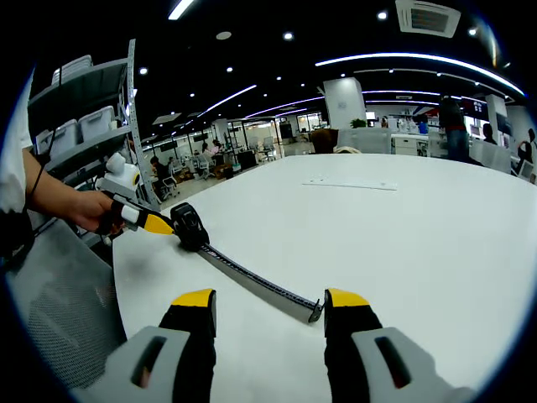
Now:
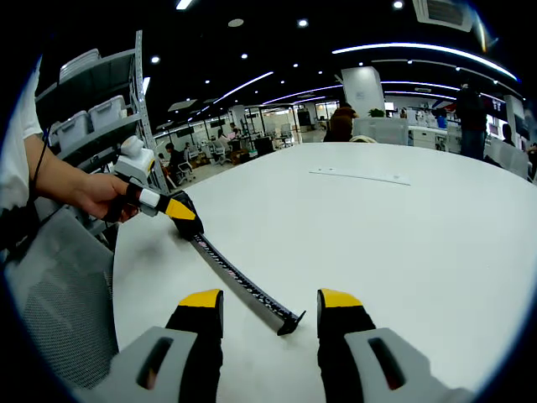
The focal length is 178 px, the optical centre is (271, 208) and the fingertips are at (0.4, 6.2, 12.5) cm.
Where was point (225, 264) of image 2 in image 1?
[241, 270]
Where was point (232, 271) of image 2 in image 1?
[250, 276]
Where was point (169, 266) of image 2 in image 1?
[178, 276]
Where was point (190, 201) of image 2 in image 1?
[196, 213]
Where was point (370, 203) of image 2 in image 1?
[363, 209]
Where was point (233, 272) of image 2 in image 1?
[252, 277]
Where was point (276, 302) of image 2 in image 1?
[298, 297]
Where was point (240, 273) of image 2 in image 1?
[258, 276]
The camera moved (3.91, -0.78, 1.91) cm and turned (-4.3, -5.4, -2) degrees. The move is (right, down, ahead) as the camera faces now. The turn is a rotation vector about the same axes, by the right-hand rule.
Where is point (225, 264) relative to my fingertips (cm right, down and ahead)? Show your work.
Match in image 1: (241, 270)
Lens distortion: small
Corrected for the turn = (241, 270) rotated by (4.3, 5.4, 2) degrees = (257, 254)
Parallax in x = 257 - 225 = 32 px
Pixels from centre = 257 - 271 = -14 px
Depth = (focal length * move right - pixels from centre * move ahead) / parallax = (178 * 3.91 - (-14) * 1.91) / 32 = (695.98 - (-26.74)) / 32 = 722.72 / 32 = 22.6 cm
Right of the camera: about -6.2 cm
Down from the camera: about 7.6 cm
From the fingertips = (right, down, depth) - fingertips = (-6.2, 7.6, 22.6) - (0.4, 6.2, 12.5) = (-6.6, 1.4, 10.1) cm
Between the fingers? no
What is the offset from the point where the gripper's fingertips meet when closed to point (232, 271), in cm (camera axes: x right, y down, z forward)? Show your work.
Match in image 1: (250, 276)
Lens distortion: small
Corrected for the turn = (250, 276) rotated by (4.3, 5.4, 2) degrees = (265, 260)
Parallax in x = 265 - 232 = 33 px
Pixels from centre = 265 - 271 = -6 px
Depth = (focal length * move right - pixels from centre * move ahead) / parallax = (178 * 3.91 - (-6) * 1.91) / 33 = (695.98 - (-11.46)) / 33 = 707.44 / 33 = 21.4 cm
Right of the camera: about -5.0 cm
Down from the camera: about 8.1 cm
From the fingertips = (right, down, depth) - fingertips = (-5.0, 8.1, 21.4) - (0.4, 6.2, 12.5) = (-5.4, 1.9, 8.9) cm
Between the fingers? no
